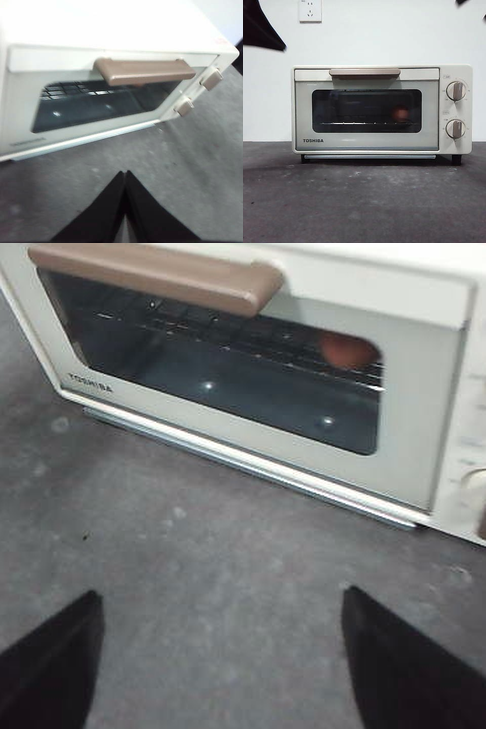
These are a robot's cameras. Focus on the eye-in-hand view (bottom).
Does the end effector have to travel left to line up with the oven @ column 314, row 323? No
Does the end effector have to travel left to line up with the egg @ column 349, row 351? No
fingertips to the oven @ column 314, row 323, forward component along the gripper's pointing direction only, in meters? That'd be 0.180 meters.
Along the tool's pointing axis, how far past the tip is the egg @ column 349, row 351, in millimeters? Looks like 221 millimeters.
